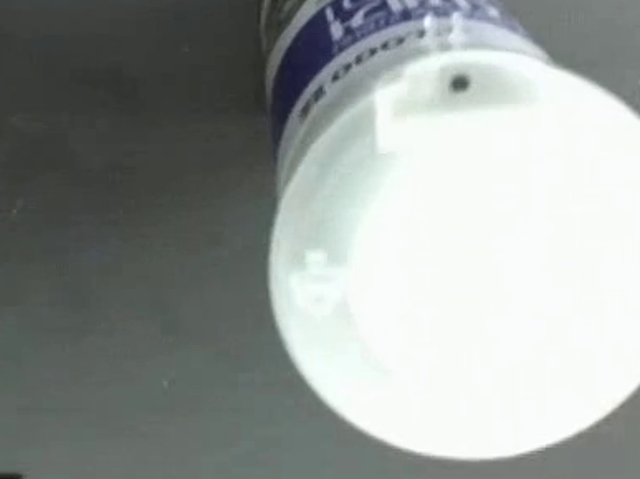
depth reading for the bottle seen at x=386, y=18 ... 25.1 centimeters
depth reading for point x=248, y=119 ... 40.2 centimeters
depth reading for the bright lid seen at x=482, y=258 ... 18.1 centimeters
depth reading for point x=70, y=308 ... 42.3 centimeters
